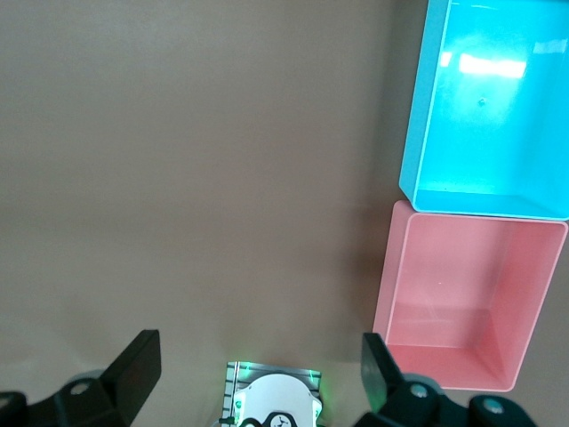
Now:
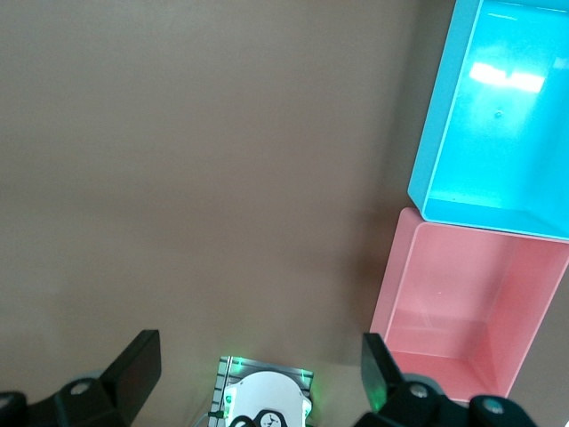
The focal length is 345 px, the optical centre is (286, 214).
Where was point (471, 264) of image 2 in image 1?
[469, 252]
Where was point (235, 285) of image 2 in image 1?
[236, 290]
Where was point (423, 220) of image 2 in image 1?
[415, 211]
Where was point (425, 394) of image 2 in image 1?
on the gripper
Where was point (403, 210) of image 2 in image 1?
[396, 203]
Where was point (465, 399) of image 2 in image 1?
[473, 388]
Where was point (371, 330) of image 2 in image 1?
[373, 327]
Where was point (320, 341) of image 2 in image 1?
[325, 340]
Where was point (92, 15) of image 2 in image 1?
[78, 36]
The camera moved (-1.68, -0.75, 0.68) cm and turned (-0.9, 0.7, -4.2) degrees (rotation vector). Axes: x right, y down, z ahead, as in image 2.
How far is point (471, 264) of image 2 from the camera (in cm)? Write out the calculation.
Match in image 1: (469, 252)
Lens distortion: small
Corrected for the turn = (469, 252) rotated by (0.9, -0.7, 4.2) degrees = (460, 259)
Shift in x = 460 - 471 = -11 px
Pixels from centre = 460 - 286 = 174 px
Depth = (focal length * move right - pixels from centre * move ahead) / shift = (345 * (-1.68) - 174 * 0.68) / (-11) = (-579.6 - 118.32) / (-11) = -697.92 / (-11) = 63.4 cm
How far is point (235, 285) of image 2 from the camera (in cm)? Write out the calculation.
Match in image 1: (236, 290)
Lens distortion: small
Corrected for the turn = (236, 290) rotated by (0.9, -0.7, 4.2) degrees = (227, 280)
Shift in x = 227 - 235 = -8 px, too small to triangulate
Depth ≈ 64.8 cm
